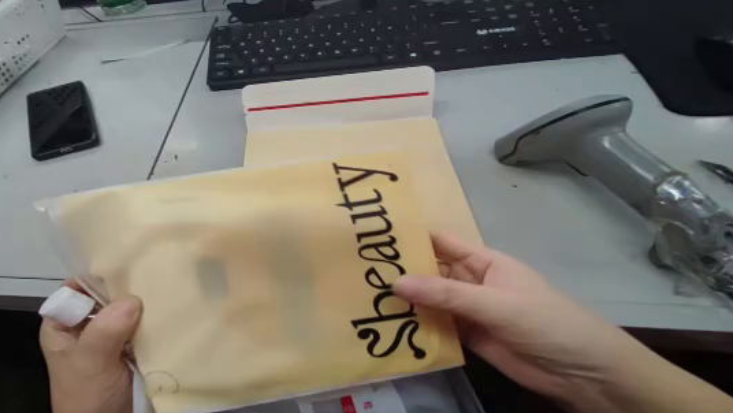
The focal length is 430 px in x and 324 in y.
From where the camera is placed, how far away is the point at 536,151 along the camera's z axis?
38.6 centimetres

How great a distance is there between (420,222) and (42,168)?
402mm

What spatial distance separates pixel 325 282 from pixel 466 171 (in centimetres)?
22.3

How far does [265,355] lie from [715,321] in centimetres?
27.9

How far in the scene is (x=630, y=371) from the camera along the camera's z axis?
235 millimetres

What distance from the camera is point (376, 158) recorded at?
10.60 inches

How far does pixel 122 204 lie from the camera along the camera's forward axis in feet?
0.702

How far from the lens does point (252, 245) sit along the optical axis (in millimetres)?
235

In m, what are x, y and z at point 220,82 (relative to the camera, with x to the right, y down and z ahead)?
(-0.169, -0.192, 0.485)

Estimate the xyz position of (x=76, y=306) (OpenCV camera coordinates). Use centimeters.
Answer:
(-15.8, 7.3, 20.5)

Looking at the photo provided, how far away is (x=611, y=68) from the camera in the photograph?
20.31 inches

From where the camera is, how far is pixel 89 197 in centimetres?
20.9

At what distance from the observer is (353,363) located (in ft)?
0.807

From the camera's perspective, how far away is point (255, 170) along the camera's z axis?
24.1 cm

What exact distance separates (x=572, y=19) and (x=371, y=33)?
20.9cm

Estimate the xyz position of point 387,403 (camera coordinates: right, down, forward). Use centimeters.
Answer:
(1.2, 16.0, 27.4)
